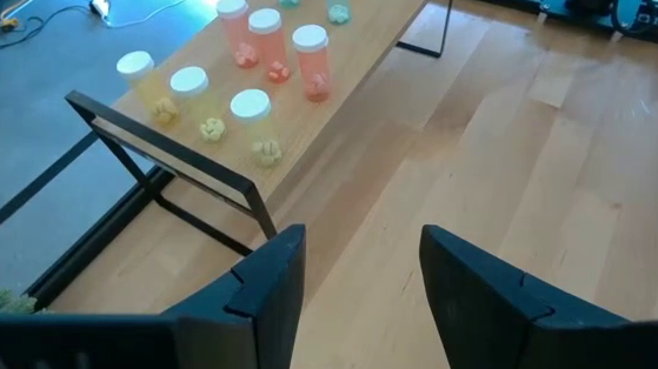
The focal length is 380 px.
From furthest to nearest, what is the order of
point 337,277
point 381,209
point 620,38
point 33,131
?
point 33,131
point 620,38
point 381,209
point 337,277

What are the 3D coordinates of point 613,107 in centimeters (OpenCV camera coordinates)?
(37.5, -10.2, 49.8)

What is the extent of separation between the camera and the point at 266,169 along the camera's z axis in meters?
0.304

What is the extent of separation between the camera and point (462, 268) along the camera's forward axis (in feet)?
0.267

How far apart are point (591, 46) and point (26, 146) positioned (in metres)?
1.813

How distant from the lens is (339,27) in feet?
1.353

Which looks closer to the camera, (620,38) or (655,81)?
(655,81)

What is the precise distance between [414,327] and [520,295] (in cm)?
32.0

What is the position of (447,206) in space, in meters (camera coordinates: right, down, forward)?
(0.136, 0.025, 0.437)

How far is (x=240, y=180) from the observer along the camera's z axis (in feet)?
0.858

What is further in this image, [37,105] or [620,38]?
[37,105]

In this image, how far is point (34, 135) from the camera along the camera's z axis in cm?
149.0

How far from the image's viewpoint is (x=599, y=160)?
45.4cm

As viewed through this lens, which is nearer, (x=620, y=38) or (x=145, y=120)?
(x=145, y=120)

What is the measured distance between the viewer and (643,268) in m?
0.376

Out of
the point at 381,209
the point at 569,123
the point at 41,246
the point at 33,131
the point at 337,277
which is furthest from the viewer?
the point at 33,131

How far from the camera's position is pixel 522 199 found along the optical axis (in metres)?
0.433

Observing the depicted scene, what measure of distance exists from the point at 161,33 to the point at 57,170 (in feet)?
2.534

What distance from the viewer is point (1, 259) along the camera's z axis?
125.2 cm

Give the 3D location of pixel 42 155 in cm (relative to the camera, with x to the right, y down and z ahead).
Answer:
(-109.1, -11.0, 143.3)

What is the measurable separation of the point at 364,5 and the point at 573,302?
1.422 ft

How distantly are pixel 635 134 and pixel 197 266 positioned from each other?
21.65 inches

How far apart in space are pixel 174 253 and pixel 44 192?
1316 mm
